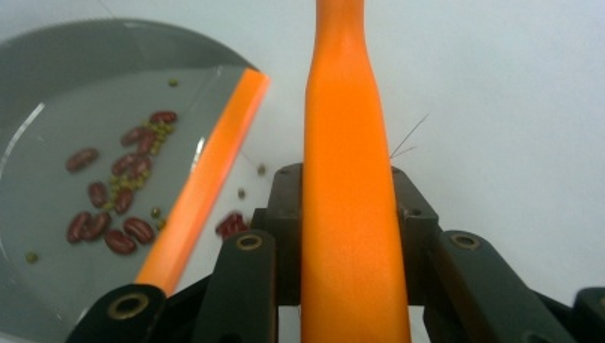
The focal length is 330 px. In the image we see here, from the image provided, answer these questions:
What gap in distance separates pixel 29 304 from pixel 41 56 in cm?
15.7

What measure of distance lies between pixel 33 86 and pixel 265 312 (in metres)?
0.251

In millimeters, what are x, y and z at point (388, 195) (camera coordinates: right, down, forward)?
(21, 6, 80)

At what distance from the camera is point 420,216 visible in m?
0.077

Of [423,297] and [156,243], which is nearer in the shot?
[423,297]

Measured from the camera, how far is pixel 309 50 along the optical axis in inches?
9.12

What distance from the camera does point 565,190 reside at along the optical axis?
6.63 inches

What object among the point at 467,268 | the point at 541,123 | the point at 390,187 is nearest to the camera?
the point at 467,268

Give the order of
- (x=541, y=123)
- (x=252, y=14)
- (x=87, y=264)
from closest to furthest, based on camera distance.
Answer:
1. (x=87, y=264)
2. (x=541, y=123)
3. (x=252, y=14)

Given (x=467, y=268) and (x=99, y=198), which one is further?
(x=99, y=198)

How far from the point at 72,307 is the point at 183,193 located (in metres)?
0.072

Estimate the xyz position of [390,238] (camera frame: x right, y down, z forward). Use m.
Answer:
(0.020, 0.015, 0.074)

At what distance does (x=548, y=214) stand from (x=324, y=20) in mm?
149

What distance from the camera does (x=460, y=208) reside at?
6.57 inches

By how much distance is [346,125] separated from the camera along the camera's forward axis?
8.9 centimetres

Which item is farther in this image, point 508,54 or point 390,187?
point 508,54

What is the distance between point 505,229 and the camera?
160mm

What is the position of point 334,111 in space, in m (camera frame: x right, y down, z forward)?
(0.009, -0.017, 0.090)

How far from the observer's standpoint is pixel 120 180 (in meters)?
0.188

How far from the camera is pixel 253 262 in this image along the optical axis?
0.214 feet

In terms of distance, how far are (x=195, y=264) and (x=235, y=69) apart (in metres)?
0.134

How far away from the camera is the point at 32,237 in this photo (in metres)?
0.173

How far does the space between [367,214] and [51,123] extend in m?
0.227
